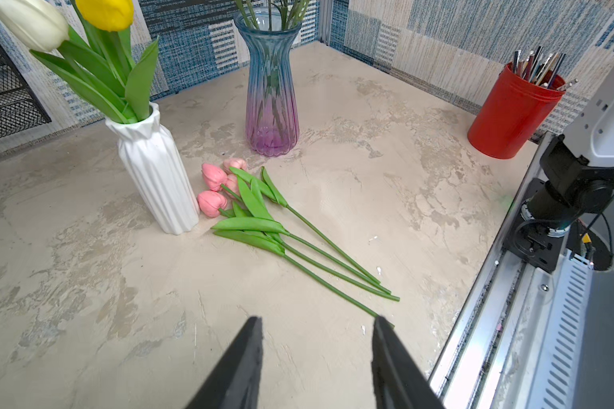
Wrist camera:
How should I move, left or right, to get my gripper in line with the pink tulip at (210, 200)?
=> left
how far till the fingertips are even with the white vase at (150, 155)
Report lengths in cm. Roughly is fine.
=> 21 cm
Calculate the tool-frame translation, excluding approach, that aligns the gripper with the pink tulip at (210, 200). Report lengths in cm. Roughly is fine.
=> left 16 cm; down 12 cm
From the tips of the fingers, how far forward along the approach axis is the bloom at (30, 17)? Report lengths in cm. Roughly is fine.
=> 14 cm
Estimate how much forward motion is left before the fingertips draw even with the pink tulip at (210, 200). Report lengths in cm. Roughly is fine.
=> 29 cm
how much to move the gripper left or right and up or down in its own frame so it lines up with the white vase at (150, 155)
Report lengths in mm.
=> left 187 mm; down 24 mm
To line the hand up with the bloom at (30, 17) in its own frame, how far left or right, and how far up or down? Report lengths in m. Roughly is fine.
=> left 0.19 m; up 0.10 m
